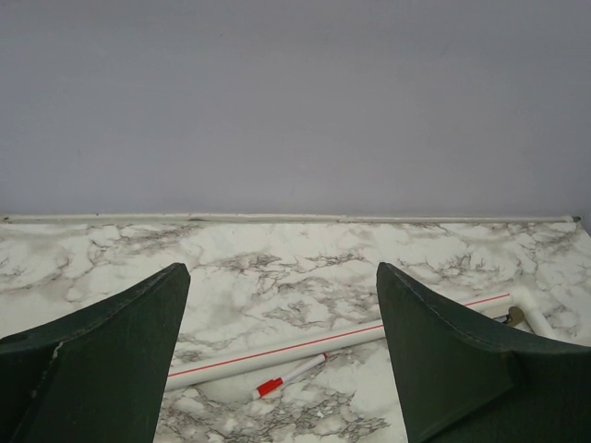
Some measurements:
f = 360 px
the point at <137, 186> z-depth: 21.4 inches
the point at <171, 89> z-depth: 16.5 inches
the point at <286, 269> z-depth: 22.6 inches
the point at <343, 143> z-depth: 20.7 inches
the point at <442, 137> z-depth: 21.3 inches
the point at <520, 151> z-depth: 23.2 inches
